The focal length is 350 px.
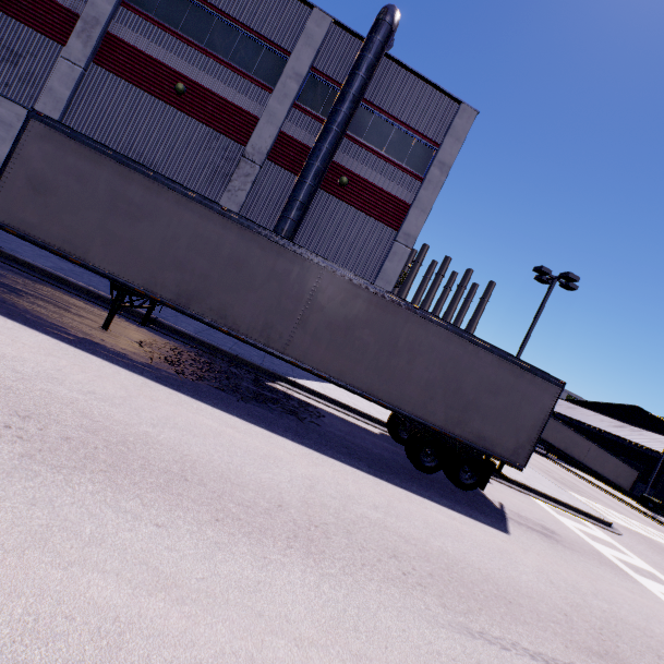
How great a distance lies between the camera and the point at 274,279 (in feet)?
29.2

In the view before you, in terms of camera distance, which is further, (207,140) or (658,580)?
(207,140)

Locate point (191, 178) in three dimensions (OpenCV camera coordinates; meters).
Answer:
(-6.27, -6.87, 15.57)

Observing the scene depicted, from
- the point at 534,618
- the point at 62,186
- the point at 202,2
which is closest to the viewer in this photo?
the point at 534,618

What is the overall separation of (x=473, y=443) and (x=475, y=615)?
574cm

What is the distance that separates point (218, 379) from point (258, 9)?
663 inches

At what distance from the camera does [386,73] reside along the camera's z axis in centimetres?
1641

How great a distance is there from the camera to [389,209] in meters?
16.9

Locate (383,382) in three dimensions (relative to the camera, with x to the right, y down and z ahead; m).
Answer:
(1.38, 1.34, 9.37)

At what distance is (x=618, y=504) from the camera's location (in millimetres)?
26337

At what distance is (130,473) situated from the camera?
4.00 metres

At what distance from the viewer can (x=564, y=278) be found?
58.0 ft

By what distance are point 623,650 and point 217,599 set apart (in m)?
6.45

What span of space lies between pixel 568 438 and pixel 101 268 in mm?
46809

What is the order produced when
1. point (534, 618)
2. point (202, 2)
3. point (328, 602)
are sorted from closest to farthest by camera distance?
point (328, 602)
point (534, 618)
point (202, 2)

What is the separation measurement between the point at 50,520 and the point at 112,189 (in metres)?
7.90

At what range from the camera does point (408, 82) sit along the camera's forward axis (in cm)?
1657

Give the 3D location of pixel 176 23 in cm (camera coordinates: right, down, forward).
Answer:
(-678, -1345, 1511)

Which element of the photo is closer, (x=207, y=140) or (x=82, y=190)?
(x=82, y=190)

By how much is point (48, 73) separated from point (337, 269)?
16.0 meters

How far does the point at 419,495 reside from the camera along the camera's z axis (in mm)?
7747

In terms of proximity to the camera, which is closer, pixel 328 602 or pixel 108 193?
pixel 328 602

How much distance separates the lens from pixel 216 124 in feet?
51.0
